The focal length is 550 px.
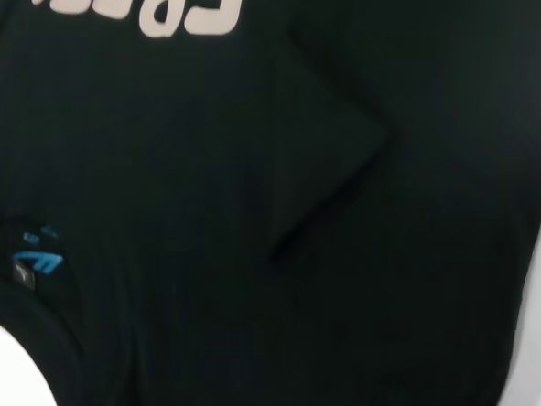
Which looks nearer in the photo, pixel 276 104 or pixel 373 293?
pixel 373 293

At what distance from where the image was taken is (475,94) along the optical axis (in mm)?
210

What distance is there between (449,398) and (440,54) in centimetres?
12.9

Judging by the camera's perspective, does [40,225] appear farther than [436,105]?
Yes

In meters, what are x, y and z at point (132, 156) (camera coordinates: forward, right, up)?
(0.290, -0.072, 0.024)

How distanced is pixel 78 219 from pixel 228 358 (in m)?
0.120

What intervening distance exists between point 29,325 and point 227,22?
189mm

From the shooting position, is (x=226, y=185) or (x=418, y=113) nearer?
(x=418, y=113)

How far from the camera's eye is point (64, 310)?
28.8 centimetres

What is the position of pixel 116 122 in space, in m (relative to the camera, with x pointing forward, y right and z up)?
(0.302, -0.083, 0.044)

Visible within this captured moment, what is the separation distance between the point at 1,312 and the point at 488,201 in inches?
10.22

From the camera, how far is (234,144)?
0.260m

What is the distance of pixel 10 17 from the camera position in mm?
372

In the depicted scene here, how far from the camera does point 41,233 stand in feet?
1.012

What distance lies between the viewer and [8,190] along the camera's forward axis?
330 mm

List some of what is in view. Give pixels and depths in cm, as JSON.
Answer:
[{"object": "shirt", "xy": [245, 208], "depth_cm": 24.8}, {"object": "label", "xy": [37, 261], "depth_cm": 30.5}]

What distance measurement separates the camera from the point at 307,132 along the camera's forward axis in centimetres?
24.2

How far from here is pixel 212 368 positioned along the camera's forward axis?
0.781 feet
